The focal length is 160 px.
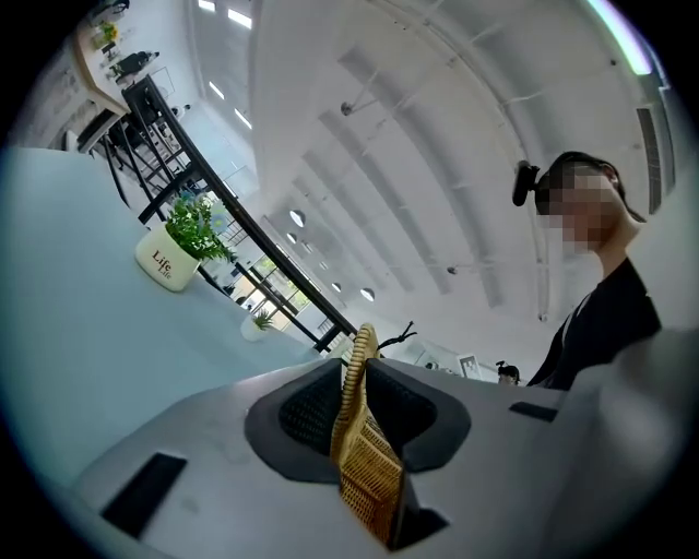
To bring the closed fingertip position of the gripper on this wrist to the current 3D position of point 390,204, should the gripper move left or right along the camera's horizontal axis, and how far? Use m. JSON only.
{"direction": "right", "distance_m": 0.858}

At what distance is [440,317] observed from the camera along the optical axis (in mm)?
4321

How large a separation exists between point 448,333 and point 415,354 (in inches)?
67.67

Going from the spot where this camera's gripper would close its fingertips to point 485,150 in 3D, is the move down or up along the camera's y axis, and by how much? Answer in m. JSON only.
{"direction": "up", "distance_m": 1.776}

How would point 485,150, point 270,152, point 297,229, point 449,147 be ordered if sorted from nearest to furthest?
point 485,150 → point 449,147 → point 270,152 → point 297,229

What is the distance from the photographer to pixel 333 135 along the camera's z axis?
3.012 meters

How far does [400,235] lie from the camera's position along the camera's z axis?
4.078 meters

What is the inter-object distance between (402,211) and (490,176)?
203.1 cm

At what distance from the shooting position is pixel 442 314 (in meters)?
4.313

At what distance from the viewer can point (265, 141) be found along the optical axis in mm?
2641

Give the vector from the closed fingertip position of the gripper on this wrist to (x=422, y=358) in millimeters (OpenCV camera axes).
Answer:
(2356, 2696, 4880)

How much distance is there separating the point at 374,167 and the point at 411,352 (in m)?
5.395

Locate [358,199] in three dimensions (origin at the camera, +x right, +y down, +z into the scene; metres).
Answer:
(0.179, -2.067, 4.108)

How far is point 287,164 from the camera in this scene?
3933 millimetres

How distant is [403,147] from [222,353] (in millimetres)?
3454

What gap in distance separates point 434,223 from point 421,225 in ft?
1.175

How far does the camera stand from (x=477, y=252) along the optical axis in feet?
8.958

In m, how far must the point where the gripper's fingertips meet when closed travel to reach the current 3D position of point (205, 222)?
0.313

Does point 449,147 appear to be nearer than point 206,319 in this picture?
No

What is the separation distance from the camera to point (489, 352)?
2.666 m

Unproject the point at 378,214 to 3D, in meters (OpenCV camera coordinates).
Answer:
(0.679, -1.619, 4.055)

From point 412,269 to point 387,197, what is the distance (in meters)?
2.278

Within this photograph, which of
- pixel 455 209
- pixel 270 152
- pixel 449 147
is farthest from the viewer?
pixel 270 152

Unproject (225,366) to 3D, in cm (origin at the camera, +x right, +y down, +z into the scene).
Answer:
(-21.5, 15.2, 21.9)

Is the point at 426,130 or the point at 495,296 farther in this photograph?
the point at 495,296

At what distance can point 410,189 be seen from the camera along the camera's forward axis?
302.2cm

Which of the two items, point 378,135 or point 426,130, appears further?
point 378,135
